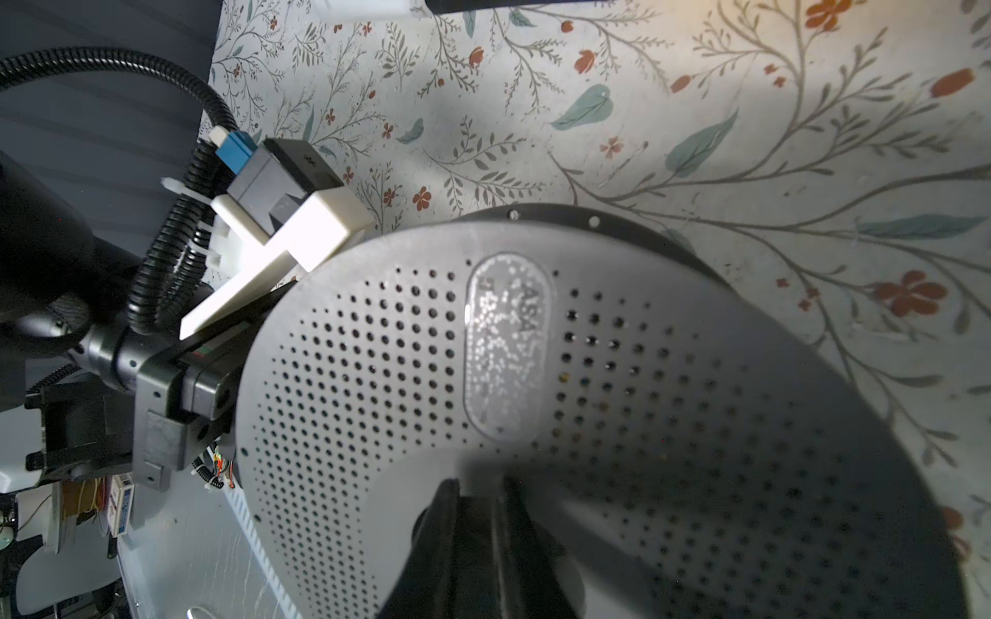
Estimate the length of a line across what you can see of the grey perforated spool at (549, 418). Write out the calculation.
Physical size ≈ 17.1 cm
Opposite edges: (237, 418), (877, 418)
Size in the image = 877 - 237 = 640 px
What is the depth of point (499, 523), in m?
0.077
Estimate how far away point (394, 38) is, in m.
0.274
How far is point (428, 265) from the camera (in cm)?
8.8
